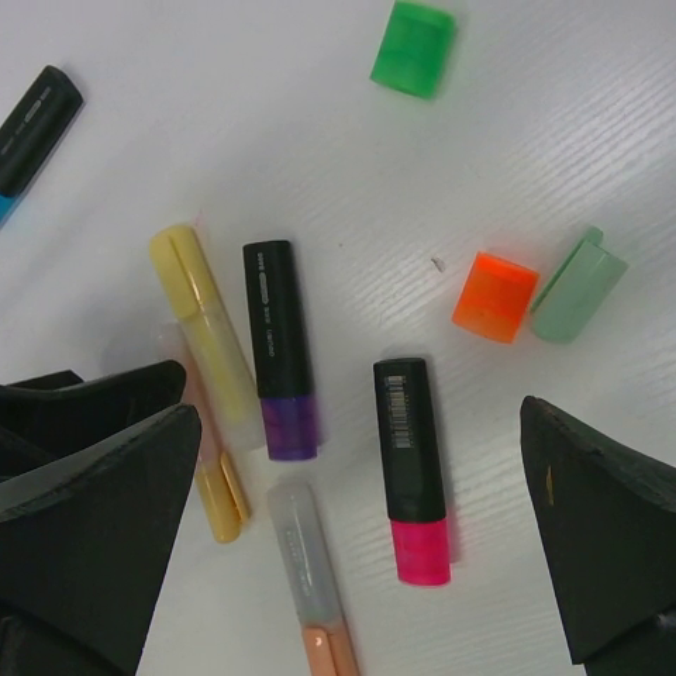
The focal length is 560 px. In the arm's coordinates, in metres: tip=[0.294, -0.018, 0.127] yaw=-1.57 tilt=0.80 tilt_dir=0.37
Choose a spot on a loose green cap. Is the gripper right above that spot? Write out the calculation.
Loose green cap: at (413, 48)
Going straight down, the gripper lands at: (450, 354)
Error right in the picture ≈ -0.010 m
Error up in the picture ≈ 0.123 m
Picture right, in the arm's axes = (cos(yaw), sin(yaw)) = (cos(-1.57), sin(-1.57)) = (0.001, -1.000)
Picture up, in the arm's axes = (-sin(yaw), cos(yaw)) = (1.000, 0.001)
Move = error right × picture right + error up × picture up = -0.010 × (0.001, -1.000) + 0.123 × (1.000, 0.001) = (0.123, 0.010) m
Target = tip + move = (0.294, -0.018) + (0.123, 0.010) = (0.417, -0.008) m
Length of the move = √(0.123² + 0.010²) = 0.123 m
Lined up (within 0.02 m)? 0.123 ≥ 0.02, so no
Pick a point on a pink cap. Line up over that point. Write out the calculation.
Pink cap: at (420, 551)
Going straight down, the gripper lands at: (450, 354)
Error right in the picture ≈ -0.010 m
Error up in the picture ≈ -0.088 m
Picture right, in the arm's axes = (cos(yaw), sin(yaw)) = (cos(-1.57), sin(-1.57)) = (0.001, -1.000)
Picture up, in the arm's axes = (-sin(yaw), cos(yaw)) = (1.000, 0.001)
Move = error right × picture right + error up × picture up = -0.010 × (0.001, -1.000) + (-0.088) × (1.000, 0.001) = (-0.088, 0.010) m
Target = tip + move = (0.294, -0.018) + (-0.088, 0.010) = (0.206, -0.008) m
Length of the move = √((-0.088)² + 0.010²) = 0.089 m
Already lined up (within 0.02 m)? 0.089 ≥ 0.02, so no
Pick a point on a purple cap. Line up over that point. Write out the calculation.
Purple cap: at (292, 427)
Going straight down, the gripper lands at: (450, 354)
Error right in the picture ≈ -0.072 m
Error up in the picture ≈ -0.035 m
Picture right, in the arm's axes = (cos(yaw), sin(yaw)) = (cos(-1.57), sin(-1.57)) = (0.001, -1.000)
Picture up, in the arm's axes = (-sin(yaw), cos(yaw)) = (1.000, 0.001)
Move = error right × picture right + error up × picture up = -0.072 × (0.001, -1.000) + (-0.035) × (1.000, 0.001) = (-0.035, 0.072) m
Target = tip + move = (0.294, -0.018) + (-0.035, 0.072) = (0.259, 0.054) m
Length of the move = √((-0.035)² + 0.072²) = 0.080 m
Already lined up (within 0.02 m)? 0.080 ≥ 0.02, so no
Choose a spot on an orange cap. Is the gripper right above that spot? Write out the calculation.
Orange cap: at (330, 651)
Going straight down, the gripper lands at: (450, 354)
Error right in the picture ≈ -0.060 m
Error up in the picture ≈ -0.154 m
Picture right, in the arm's axes = (cos(yaw), sin(yaw)) = (cos(-1.57), sin(-1.57)) = (0.001, -1.000)
Picture up, in the arm's axes = (-sin(yaw), cos(yaw)) = (1.000, 0.001)
Move = error right × picture right + error up × picture up = -0.060 × (0.001, -1.000) + (-0.154) × (1.000, 0.001) = (-0.154, 0.060) m
Target = tip + move = (0.294, -0.018) + (-0.154, 0.060) = (0.140, 0.042) m
Length of the move = √((-0.154)² + 0.060²) = 0.165 m
Lined up (within 0.02 m)? 0.165 ≥ 0.02, so no
